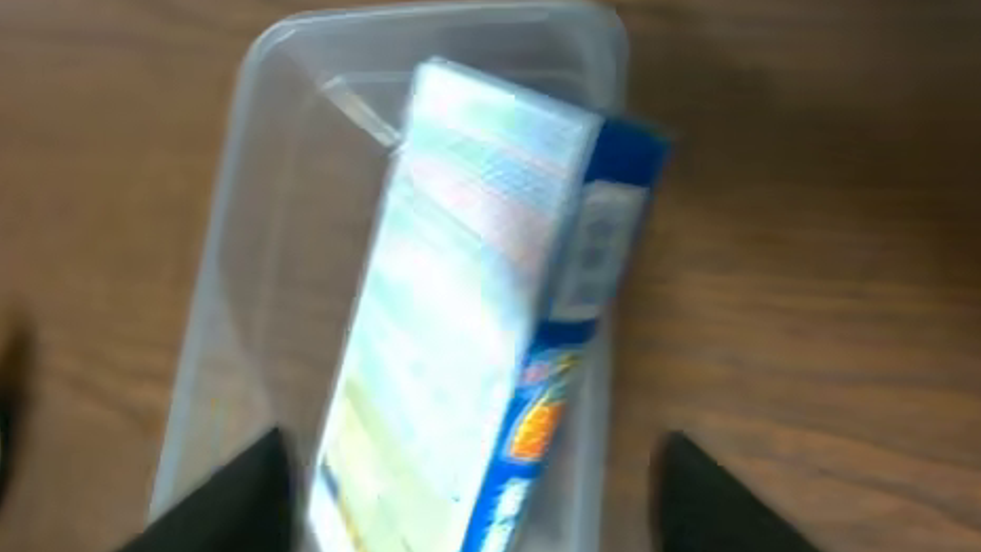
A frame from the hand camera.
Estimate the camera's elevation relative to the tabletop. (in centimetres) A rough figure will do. 29
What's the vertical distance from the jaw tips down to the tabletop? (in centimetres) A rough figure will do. 19
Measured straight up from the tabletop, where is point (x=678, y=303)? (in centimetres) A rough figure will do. 0
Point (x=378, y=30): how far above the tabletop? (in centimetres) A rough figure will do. 9
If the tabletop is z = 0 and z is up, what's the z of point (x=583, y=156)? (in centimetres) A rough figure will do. 12
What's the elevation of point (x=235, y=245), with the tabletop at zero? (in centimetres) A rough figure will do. 10
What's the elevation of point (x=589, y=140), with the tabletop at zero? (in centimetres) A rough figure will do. 12
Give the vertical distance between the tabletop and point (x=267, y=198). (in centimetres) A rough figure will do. 9
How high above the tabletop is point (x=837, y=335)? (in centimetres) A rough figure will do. 0
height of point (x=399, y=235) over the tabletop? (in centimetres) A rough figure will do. 8
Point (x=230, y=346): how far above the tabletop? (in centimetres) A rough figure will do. 8
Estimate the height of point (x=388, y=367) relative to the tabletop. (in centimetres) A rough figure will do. 7
